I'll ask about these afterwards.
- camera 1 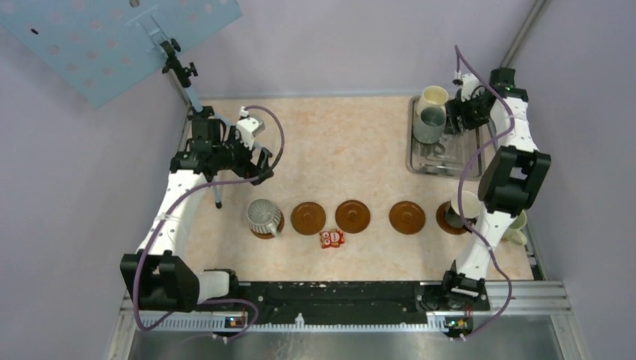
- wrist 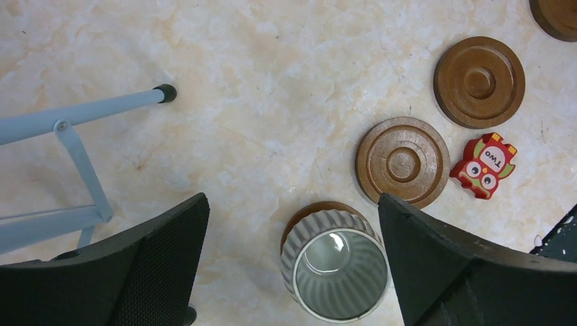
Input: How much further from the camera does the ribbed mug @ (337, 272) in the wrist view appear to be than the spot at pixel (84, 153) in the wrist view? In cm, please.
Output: 11.7 cm
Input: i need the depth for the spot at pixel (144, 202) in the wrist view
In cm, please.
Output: 32.4 cm
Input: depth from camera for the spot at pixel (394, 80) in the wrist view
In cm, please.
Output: 34.8 cm
